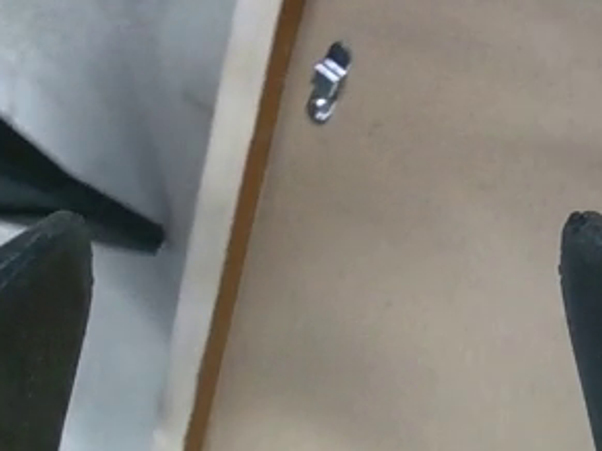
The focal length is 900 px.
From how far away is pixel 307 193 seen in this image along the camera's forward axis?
0.238 meters

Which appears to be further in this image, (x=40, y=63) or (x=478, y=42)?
(x=40, y=63)

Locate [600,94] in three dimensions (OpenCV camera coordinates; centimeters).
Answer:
(6.1, -2.7, 17.8)

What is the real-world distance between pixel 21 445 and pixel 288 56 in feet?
0.432

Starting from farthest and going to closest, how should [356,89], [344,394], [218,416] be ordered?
[218,416] > [344,394] > [356,89]

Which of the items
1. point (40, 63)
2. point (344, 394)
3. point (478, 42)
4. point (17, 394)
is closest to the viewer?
point (17, 394)

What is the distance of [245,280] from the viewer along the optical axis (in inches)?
10.29

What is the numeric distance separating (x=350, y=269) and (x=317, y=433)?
0.054 metres

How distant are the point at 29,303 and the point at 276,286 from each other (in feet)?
0.448

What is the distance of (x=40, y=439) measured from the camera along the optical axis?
12.9 cm

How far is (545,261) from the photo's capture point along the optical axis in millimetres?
198

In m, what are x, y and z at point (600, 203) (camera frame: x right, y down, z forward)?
(0.062, -0.005, 0.185)

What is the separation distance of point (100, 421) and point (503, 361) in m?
0.189

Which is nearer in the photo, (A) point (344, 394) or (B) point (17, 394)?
(B) point (17, 394)

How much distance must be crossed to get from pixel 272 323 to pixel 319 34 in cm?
8.6

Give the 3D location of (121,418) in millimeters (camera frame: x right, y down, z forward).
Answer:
(-65, 70, 339)

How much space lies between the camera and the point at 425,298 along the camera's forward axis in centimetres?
22.4

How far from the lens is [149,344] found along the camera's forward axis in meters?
0.316

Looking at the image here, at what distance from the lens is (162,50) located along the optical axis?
277 millimetres

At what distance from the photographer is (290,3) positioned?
0.713ft

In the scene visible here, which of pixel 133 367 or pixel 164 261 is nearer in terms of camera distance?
pixel 164 261

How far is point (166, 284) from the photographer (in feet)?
0.991

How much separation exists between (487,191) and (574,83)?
3.3 cm
